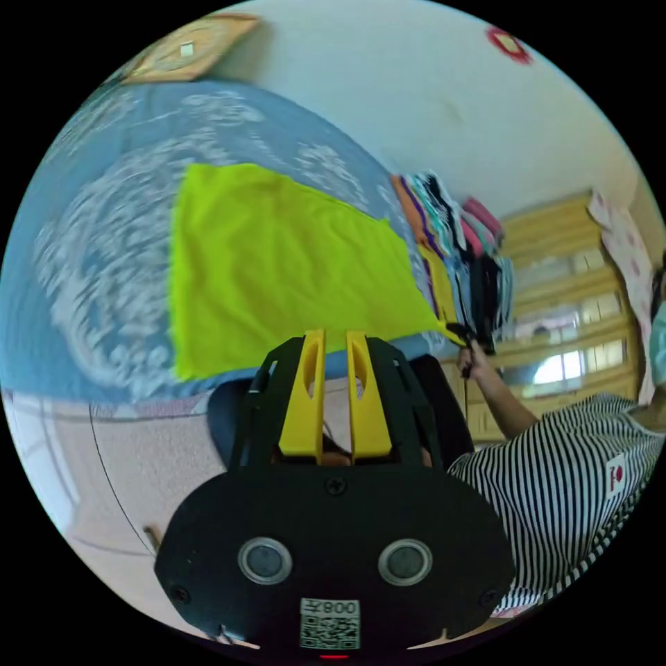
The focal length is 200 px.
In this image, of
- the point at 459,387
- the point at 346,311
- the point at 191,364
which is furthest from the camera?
the point at 459,387

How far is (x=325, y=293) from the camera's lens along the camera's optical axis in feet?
1.480

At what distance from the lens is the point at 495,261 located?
114.2 cm

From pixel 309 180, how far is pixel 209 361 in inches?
24.27

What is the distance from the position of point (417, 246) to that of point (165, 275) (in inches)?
45.40

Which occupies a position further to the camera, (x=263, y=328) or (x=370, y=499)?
(x=263, y=328)

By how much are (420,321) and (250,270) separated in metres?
0.673

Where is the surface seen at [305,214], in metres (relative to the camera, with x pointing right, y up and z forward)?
(-0.081, 0.337, 0.464)

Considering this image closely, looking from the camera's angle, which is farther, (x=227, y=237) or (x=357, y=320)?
(x=357, y=320)

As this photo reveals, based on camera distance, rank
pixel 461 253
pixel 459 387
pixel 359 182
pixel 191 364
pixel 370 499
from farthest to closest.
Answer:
pixel 459 387 → pixel 461 253 → pixel 359 182 → pixel 191 364 → pixel 370 499

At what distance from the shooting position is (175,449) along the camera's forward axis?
666mm

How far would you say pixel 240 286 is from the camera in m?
0.314

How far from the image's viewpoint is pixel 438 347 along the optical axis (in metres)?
0.898

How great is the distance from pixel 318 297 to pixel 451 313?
3.127 feet

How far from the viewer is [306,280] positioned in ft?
1.371

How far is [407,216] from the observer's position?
992 millimetres

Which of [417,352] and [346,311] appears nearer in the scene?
[346,311]

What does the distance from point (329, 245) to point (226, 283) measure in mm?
308

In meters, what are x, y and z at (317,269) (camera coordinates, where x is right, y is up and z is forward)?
(-0.043, 0.167, 0.447)

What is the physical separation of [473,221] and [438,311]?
40.17 inches

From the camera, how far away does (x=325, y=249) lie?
48.3 centimetres

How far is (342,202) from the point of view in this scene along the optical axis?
1.909 feet

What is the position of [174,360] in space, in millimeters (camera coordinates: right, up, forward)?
(-241, -31, 232)
